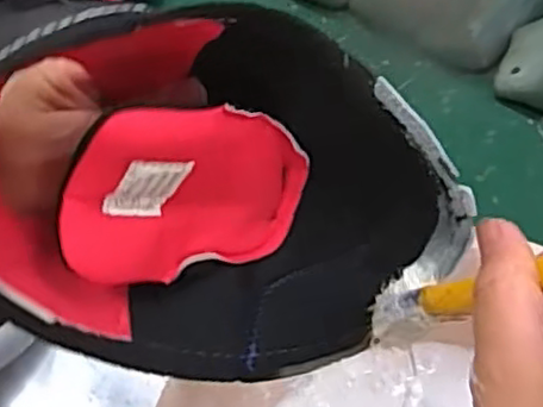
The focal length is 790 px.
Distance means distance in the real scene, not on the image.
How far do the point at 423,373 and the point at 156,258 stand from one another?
0.913ft

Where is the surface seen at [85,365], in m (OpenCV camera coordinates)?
(-0.135, 0.118, 0.588)

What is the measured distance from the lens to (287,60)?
0.981 feet

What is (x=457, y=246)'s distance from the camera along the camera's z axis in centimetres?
35.6

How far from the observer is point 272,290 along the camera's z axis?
1.147 feet

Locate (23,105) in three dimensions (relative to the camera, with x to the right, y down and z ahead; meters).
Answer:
(-0.100, -0.040, 0.322)

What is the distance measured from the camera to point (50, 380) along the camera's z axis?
58.2cm

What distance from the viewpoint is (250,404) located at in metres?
0.500

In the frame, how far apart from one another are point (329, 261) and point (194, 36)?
0.128m

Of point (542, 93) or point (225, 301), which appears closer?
point (225, 301)

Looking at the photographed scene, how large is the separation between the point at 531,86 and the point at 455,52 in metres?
0.086

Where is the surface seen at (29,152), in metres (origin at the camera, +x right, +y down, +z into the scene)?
(-0.096, -0.020, 0.317)

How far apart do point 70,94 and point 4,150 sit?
35 mm

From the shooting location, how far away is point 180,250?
0.321 m

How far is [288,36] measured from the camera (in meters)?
0.285

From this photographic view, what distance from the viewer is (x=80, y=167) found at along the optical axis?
0.281 m

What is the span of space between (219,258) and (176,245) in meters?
0.022

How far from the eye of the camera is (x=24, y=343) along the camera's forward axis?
0.588 m

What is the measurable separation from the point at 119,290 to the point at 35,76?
0.093 metres
